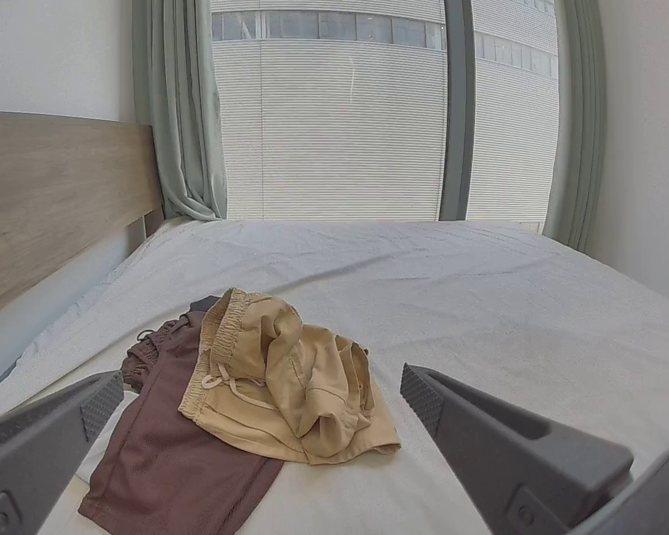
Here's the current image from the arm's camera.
| camera range to point (226,247) | 104.6 centimetres |
| point (87,23) distance from viewpoint | 55.5 centimetres |
| point (272,211) observed depth | 155.0 centimetres |
| nearer to lens (point (176,469) / point (97,23)) | point (176,469) |
| point (170,473) depth estimate | 28.2 centimetres |
| distance between point (500,126) and point (97,23) | 206.4 centimetres |
| camera range to point (500,126) | 159.1 centimetres |
